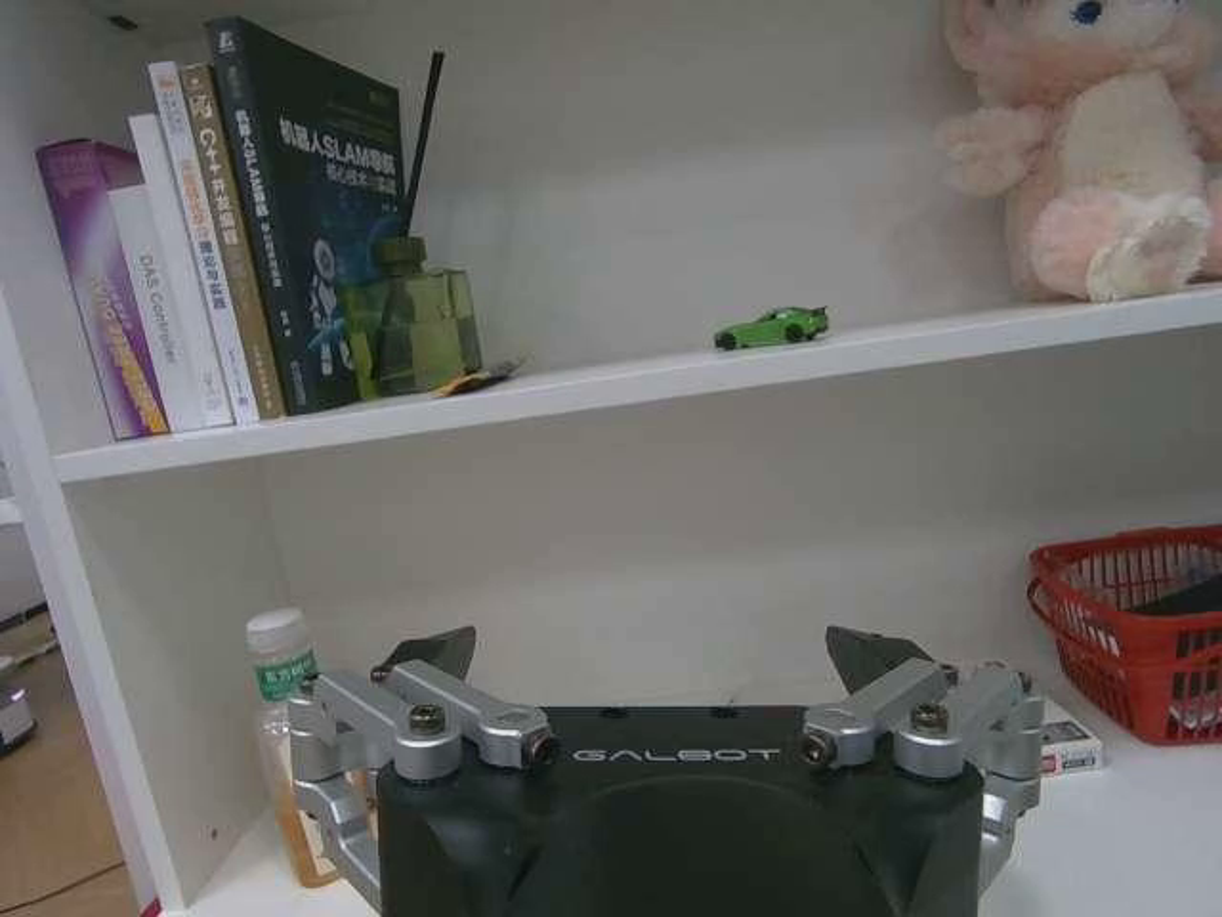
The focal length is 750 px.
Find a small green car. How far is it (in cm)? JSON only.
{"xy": [772, 329], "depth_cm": 52.5}
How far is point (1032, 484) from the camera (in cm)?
70.1
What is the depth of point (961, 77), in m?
0.633
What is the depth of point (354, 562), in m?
0.748
